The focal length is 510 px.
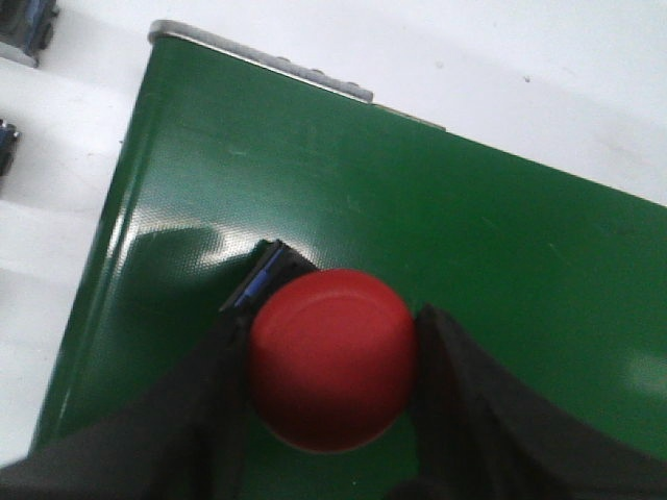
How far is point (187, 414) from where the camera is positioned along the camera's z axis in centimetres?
7.5

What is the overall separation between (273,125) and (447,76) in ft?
0.449

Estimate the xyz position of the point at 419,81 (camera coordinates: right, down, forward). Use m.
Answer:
(0.046, -0.078, 0.274)

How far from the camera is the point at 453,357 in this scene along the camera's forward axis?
3.88 inches

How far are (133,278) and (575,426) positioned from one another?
5.35 inches

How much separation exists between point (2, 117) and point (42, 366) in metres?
0.107

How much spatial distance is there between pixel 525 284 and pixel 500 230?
2.4 centimetres

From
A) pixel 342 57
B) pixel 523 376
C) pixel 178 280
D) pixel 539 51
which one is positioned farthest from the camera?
pixel 539 51

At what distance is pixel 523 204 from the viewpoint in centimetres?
20.8

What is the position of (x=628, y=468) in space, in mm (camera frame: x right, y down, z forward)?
(36, 29, 62)

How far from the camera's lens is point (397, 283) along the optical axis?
7.54 inches

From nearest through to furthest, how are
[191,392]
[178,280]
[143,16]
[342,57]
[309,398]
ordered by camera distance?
[191,392] < [309,398] < [178,280] < [143,16] < [342,57]

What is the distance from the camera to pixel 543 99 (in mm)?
295

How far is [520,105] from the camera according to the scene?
0.291m

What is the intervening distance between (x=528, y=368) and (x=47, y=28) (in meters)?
0.244

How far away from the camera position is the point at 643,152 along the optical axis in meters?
0.314

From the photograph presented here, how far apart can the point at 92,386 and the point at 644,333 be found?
218 mm

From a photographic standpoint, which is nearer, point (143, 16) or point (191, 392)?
point (191, 392)

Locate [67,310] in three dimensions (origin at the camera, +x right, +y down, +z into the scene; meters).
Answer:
(-0.115, 0.036, 0.222)

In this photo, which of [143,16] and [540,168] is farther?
[143,16]

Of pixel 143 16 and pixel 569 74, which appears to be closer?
pixel 143 16

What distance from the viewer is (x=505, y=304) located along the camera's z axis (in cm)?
20.4

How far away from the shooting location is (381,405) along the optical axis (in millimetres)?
115
